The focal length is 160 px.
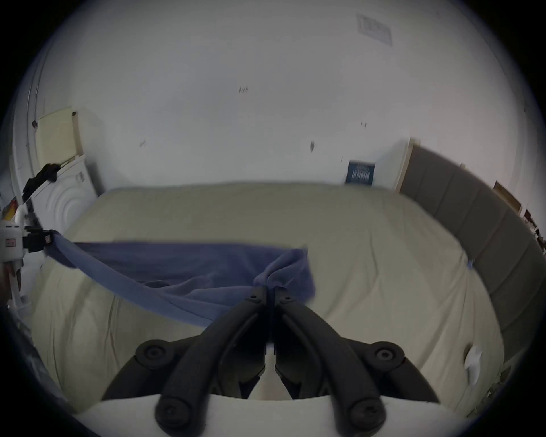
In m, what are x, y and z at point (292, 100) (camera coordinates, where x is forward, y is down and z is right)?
(0.624, -0.552, 0.092)

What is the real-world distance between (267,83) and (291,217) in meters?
0.629

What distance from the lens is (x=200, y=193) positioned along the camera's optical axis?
0.617m

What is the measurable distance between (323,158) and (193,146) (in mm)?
704

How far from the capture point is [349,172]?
82.8 centimetres

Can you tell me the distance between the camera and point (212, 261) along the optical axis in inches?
13.13

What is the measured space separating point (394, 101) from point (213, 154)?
3.417 ft

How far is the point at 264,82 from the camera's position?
57.0 centimetres

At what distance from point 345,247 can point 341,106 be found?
0.684 meters

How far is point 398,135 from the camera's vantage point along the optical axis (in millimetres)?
661

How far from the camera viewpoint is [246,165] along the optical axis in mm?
826

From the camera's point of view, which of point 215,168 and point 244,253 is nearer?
point 244,253

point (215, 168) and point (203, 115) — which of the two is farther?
point (215, 168)

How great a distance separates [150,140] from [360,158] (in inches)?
48.44

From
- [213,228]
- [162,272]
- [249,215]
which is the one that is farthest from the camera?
[249,215]

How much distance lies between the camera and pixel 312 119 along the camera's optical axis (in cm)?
67.5

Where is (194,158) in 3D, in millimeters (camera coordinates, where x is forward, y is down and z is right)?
(796, -338, -439)

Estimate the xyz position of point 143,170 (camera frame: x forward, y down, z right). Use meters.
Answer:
(0.823, -0.322, -0.867)

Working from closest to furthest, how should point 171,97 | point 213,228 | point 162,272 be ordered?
1. point 162,272
2. point 213,228
3. point 171,97

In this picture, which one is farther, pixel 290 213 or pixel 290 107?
pixel 290 107

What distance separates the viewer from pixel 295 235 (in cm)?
41.5

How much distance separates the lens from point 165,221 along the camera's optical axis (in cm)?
47.0

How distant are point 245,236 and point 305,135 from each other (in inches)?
23.62
